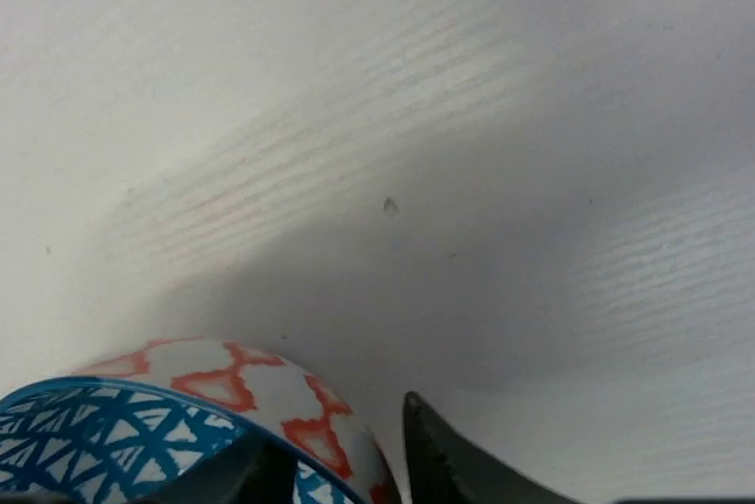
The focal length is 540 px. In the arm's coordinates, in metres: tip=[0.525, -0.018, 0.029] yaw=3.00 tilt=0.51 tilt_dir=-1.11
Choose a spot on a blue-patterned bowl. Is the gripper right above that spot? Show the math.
Blue-patterned bowl: at (96, 440)
Where the gripper would land: (369, 362)
Offset right in the image ~ -0.070 m
Offset up in the image ~ -0.017 m
Image right, in the arm's axes = (cos(yaw), sin(yaw)) = (cos(3.00), sin(3.00)) = (-0.990, 0.141)
Image up, in the arm's axes = (-sin(yaw), cos(yaw)) = (-0.141, -0.990)
Move = offset right * image right + offset up * image up = -0.070 * (-0.990, 0.141) + (-0.017) * (-0.141, -0.990) = (0.072, 0.007) m
New position = tip + move = (0.525, -0.018) + (0.072, 0.007) = (0.597, -0.011) m
Distance to move = sqrt(0.072**2 + 0.007**2) = 0.072 m
Lined up (within 0.02 m)? 0.072 >= 0.02, so no
